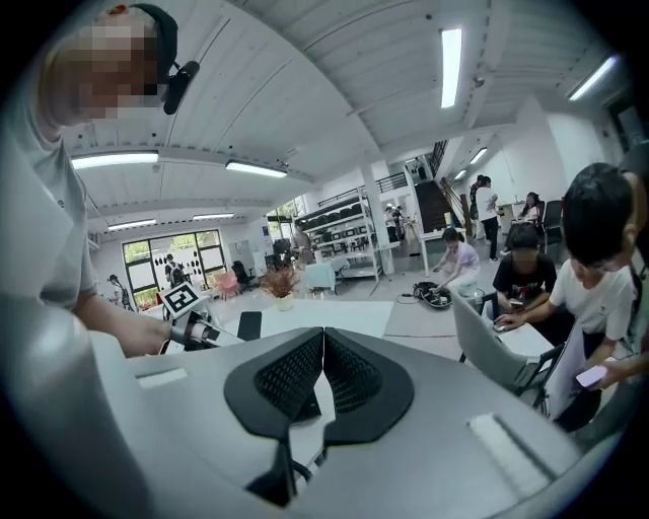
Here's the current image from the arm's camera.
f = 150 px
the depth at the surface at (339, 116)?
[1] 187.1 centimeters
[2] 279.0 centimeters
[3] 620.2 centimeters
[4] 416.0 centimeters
1
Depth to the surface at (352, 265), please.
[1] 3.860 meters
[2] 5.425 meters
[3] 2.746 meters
1
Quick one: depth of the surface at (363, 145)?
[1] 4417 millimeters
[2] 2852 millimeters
2
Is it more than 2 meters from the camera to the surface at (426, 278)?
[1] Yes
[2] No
1
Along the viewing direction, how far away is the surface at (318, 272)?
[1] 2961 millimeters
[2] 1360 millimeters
1
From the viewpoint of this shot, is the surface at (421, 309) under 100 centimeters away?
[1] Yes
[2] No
2
